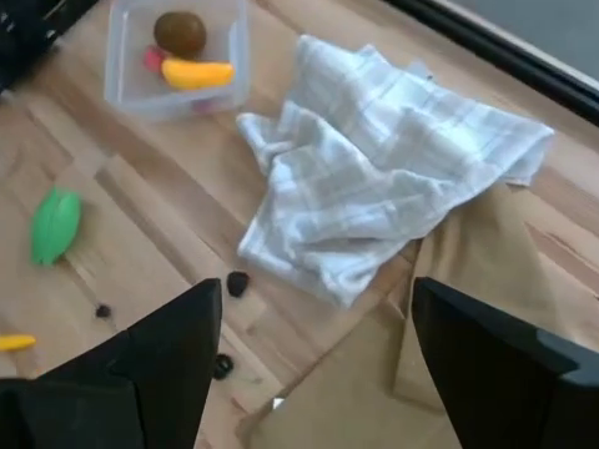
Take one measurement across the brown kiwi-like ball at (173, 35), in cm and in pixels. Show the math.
Actual size: about 6.6 cm
Edges: (154, 35), (206, 35)
Size in pixels = 206 - 154 = 52 px
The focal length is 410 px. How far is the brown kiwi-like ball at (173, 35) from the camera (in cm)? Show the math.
Distance = focal length * actual size / size in pixels = 410 * 6.6 / 52 = 52.0 cm
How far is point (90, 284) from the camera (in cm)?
46.8
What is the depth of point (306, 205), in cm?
42.7
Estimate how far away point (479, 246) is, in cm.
39.0
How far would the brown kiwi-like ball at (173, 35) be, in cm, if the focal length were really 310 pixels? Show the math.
Distance = focal length * actual size / size in pixels = 310 * 6.6 / 52 = 39.3 cm
